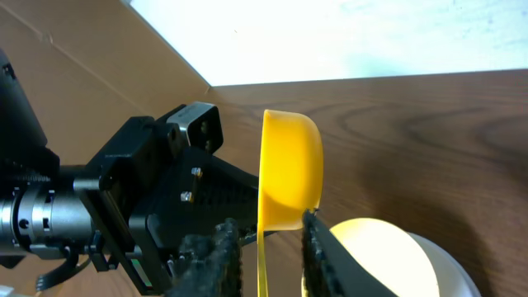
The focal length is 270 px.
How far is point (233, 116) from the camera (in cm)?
73.4
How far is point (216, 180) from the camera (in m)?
0.161
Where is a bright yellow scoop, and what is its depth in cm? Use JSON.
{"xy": [290, 176], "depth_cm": 12.2}
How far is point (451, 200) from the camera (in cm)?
30.1
